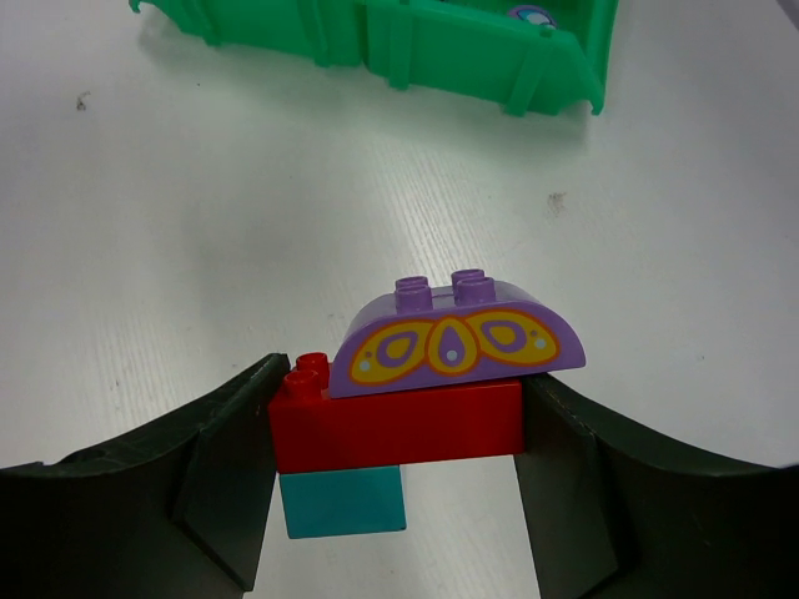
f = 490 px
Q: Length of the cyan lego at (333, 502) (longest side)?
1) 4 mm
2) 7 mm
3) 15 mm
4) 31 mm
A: 4
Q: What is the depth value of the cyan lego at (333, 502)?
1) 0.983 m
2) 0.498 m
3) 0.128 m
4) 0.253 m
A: 3
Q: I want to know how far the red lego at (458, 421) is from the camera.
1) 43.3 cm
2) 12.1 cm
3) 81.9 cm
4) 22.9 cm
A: 2
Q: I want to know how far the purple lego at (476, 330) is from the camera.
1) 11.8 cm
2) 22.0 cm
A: 1
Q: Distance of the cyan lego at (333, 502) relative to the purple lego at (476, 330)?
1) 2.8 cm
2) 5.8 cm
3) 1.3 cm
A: 2
